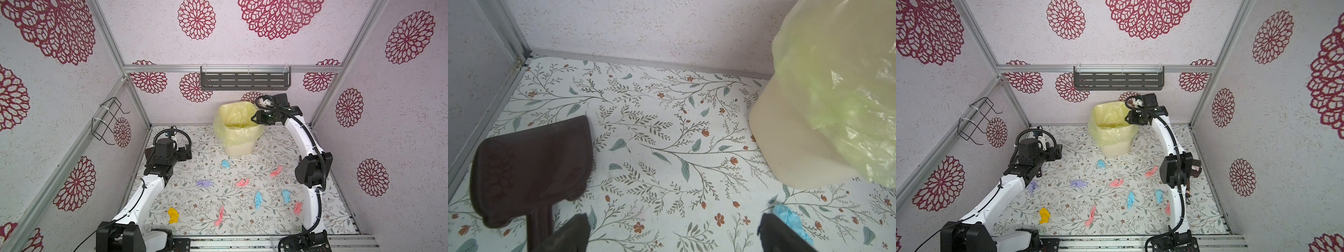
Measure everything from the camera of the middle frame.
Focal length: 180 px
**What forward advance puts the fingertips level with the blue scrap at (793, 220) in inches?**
5.1 inches.

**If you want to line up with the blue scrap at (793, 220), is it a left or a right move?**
Right.

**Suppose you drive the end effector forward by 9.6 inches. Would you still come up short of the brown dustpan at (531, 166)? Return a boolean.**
False

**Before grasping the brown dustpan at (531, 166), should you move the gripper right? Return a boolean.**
False

